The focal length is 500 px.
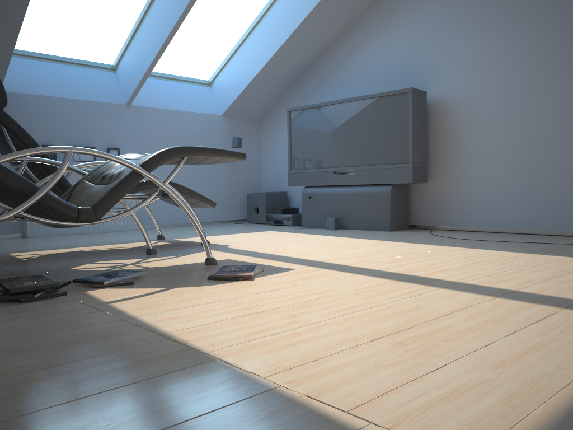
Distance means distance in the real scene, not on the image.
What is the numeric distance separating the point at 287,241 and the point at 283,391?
3.27 m

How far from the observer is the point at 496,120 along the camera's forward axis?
4.73 m

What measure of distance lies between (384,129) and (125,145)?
120 inches

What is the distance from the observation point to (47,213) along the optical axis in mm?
2454

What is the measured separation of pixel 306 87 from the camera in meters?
6.59

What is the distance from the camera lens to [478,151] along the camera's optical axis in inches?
192

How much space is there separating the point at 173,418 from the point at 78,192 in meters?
2.35

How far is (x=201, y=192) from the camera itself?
667 centimetres

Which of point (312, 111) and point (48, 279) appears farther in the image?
point (312, 111)

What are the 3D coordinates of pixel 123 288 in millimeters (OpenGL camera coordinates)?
(-745, -337, -2275)

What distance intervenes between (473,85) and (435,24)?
82cm

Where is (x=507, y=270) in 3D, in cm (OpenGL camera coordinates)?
(115, -29, -258)

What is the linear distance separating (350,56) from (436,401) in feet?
18.1

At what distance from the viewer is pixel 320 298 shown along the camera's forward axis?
200cm

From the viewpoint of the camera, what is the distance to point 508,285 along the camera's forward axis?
220 cm

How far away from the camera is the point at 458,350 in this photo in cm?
132

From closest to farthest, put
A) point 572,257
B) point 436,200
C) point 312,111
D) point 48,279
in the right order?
point 48,279
point 572,257
point 436,200
point 312,111

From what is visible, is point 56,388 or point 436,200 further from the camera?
point 436,200

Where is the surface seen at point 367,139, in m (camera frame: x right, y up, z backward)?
(0.87, 0.81, -5.33)

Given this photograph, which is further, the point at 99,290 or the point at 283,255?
the point at 283,255

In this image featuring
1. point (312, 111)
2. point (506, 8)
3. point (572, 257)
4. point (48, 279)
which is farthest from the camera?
point (312, 111)

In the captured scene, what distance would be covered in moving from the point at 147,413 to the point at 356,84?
5476 mm

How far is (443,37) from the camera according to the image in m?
5.10
